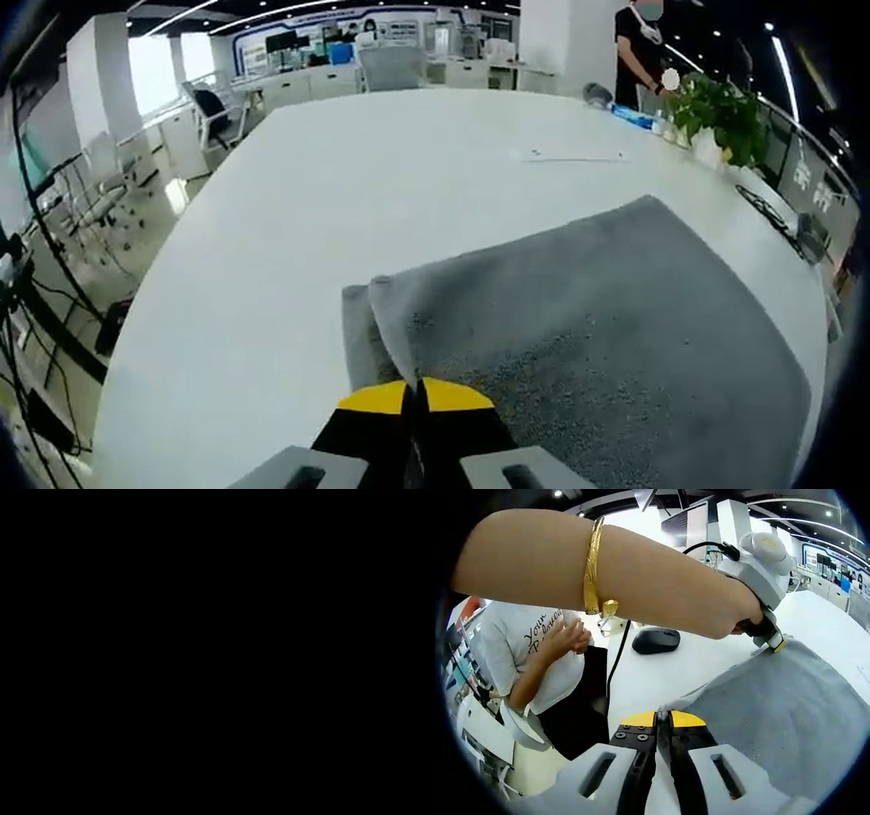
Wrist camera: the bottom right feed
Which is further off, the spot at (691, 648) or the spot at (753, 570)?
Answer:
spot at (691, 648)
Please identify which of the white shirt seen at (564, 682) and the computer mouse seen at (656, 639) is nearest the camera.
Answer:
computer mouse
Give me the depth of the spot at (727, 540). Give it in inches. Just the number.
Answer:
118.8
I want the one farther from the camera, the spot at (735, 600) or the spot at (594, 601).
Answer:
spot at (735, 600)
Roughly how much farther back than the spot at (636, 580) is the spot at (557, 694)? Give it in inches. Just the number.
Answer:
12.3
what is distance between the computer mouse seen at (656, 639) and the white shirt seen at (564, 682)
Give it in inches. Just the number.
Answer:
14.6
